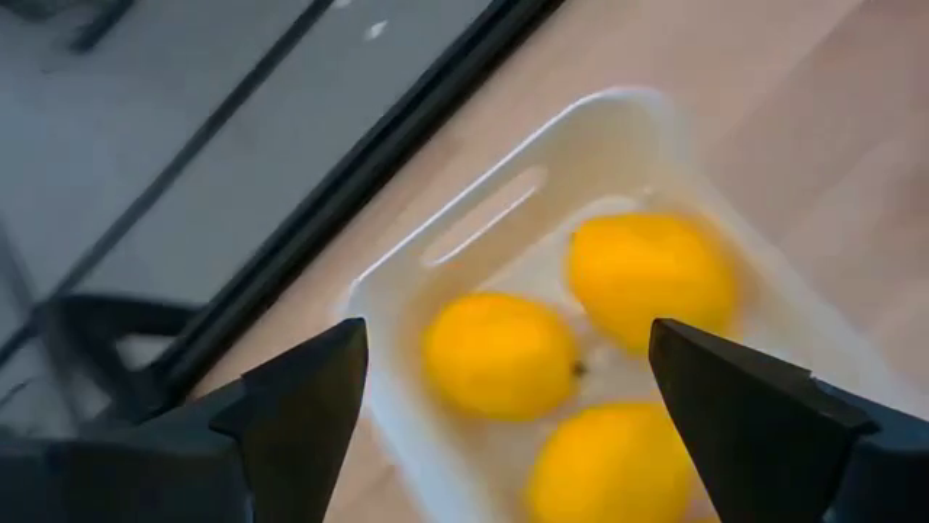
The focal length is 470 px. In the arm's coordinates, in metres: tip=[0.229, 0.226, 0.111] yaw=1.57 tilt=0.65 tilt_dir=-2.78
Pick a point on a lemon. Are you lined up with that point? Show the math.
Lemon: at (649, 270)
Spot straight below the gripper: (545, 363)
Error right in the image ≈ 0.039 m
Error up in the image ≈ 0.031 m
Image right, in the arm's axes = (cos(yaw), sin(yaw)) = (cos(1.57), sin(1.57)) = (0.001, 1.000)
Image up, in the arm's axes = (-sin(yaw), cos(yaw)) = (-1.000, 0.001)
Move = error right · image right + error up · image up = 0.039 · (0.001, 1.000) + 0.031 · (-1.000, 0.001) = (-0.031, 0.039) m
New position = tip + move = (0.229, 0.226) + (-0.031, 0.039) = (0.198, 0.265) m
Distance to move = √((-0.031)² + 0.039²) = 0.050 m
Lined up (within 0.02 m)? 0.050 ≥ 0.02, so no
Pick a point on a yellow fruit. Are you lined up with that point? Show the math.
Yellow fruit: at (498, 343)
Spot straight below the gripper: (545, 363)
Error right in the image ≈ -0.017 m
Error up in the image ≈ 0.008 m
Image right, in the arm's axes = (cos(yaw), sin(yaw)) = (cos(1.57), sin(1.57)) = (0.001, 1.000)
Image up, in the arm's axes = (-sin(yaw), cos(yaw)) = (-1.000, 0.001)
Move = error right · image right + error up · image up = -0.017 · (0.001, 1.000) + 0.008 · (-1.000, 0.001) = (-0.008, -0.017) m
New position = tip + move = (0.229, 0.226) + (-0.008, -0.017) = (0.221, 0.209) m
Distance to move = √((-0.008)² + (-0.017)²) = 0.019 m
Lined up (within 0.02 m)? 0.019 < 0.02, so yes
